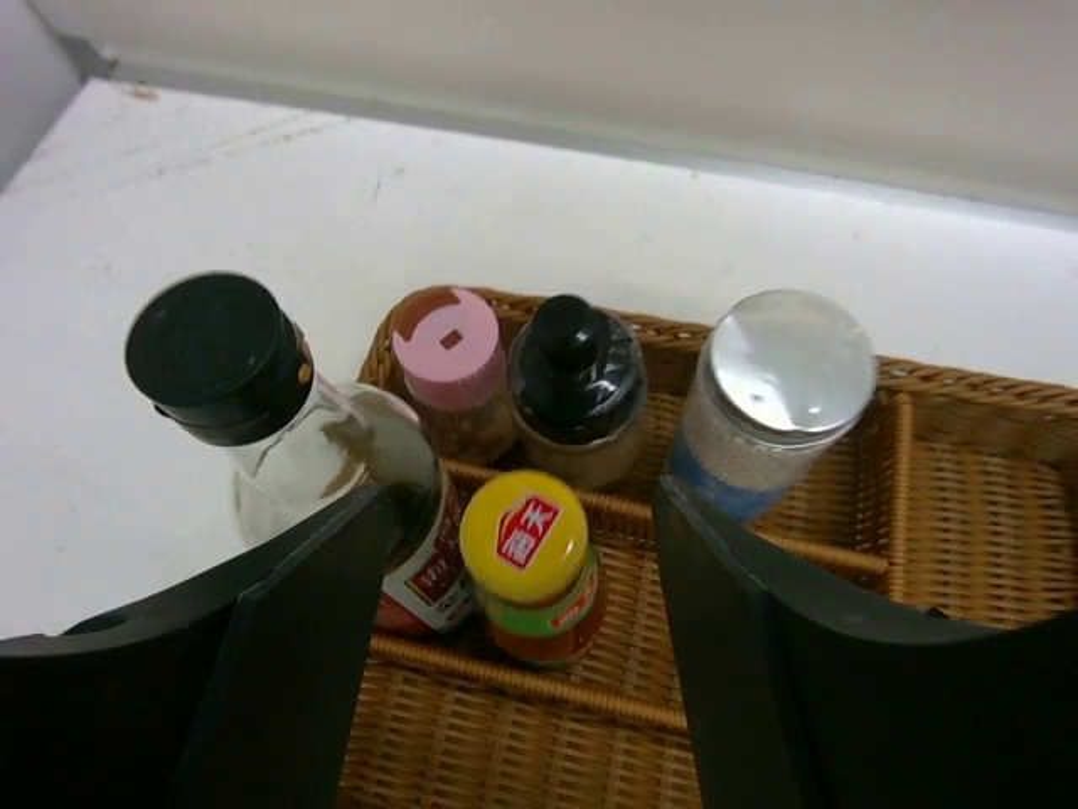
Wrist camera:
Q: For my lab report, what is the width of the yellow cap near (x=526, y=523)? Give it in millimetres. No need to be exact. Return JSON.
A: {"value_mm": 33}
Q: Give your best guess for how wide the black cap near (x=219, y=361) is. Give it in millimetres. No need to be exact. Return JSON.
A: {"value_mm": 37}
Q: how far is the wicker tray near (x=940, y=506) from the yellow cap near (x=526, y=523) in real life
Give it in millimetres. No need to be exact. Return JSON.
A: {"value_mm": 287}
Q: depth from camera for the silver-lidded jar near (x=784, y=383)
Give it in millimetres. No need to be exact. Return JSON.
A: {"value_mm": 226}
Q: Please tell me the depth of the yellow cap near (x=526, y=523) as seen from the camera. Give it in millimetres. No need to be exact. Return JSON.
A: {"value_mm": 168}
Q: Along the viewing direction, how far away is the black cap near (x=219, y=361)? Give it in millimetres. No need to be exact. Return JSON.
A: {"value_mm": 128}
